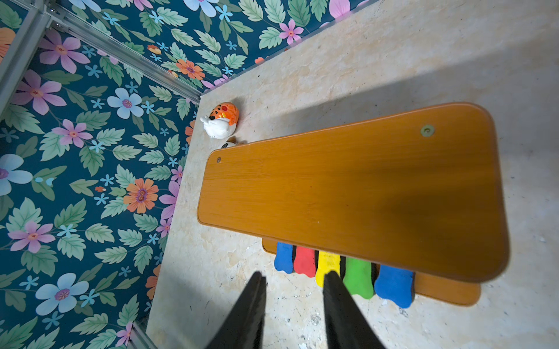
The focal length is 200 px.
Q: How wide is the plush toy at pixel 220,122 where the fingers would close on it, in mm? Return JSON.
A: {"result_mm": 96}
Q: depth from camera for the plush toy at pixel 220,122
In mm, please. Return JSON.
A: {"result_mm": 480}
